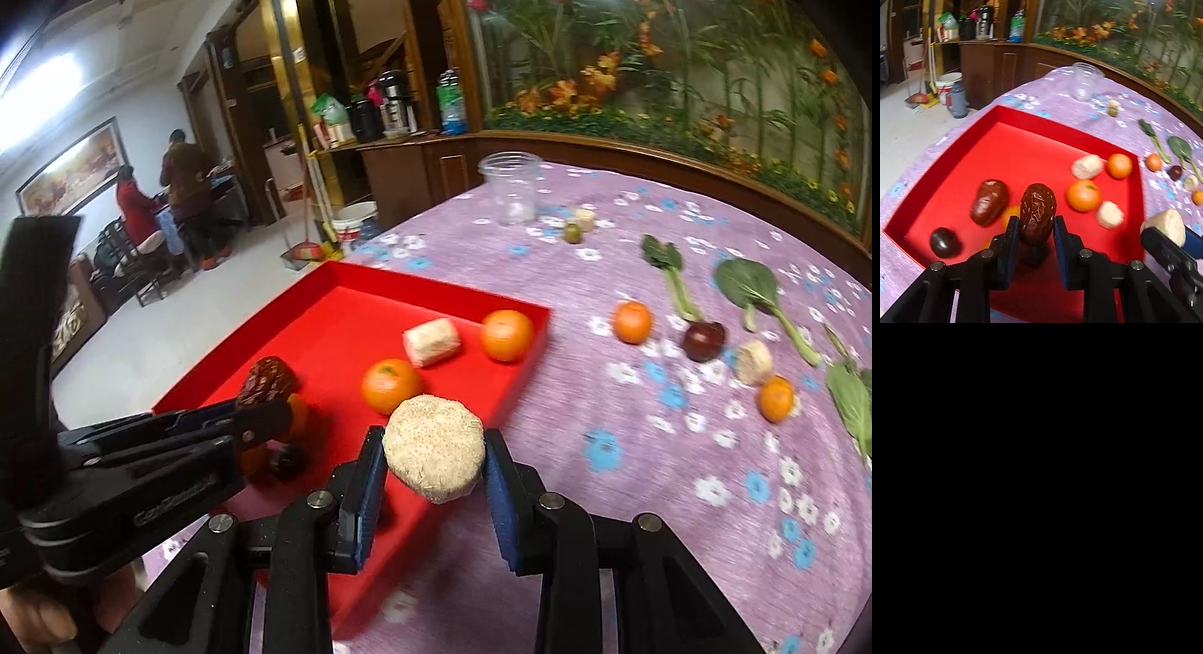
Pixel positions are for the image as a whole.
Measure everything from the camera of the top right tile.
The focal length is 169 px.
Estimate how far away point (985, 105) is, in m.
1.500
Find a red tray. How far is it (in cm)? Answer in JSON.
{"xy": [1026, 122], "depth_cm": 25.3}
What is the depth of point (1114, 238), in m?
0.171
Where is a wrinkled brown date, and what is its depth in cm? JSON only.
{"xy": [1037, 212], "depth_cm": 11.0}
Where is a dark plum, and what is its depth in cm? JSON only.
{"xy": [944, 242], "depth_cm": 12.1}
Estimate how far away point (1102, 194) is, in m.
0.209
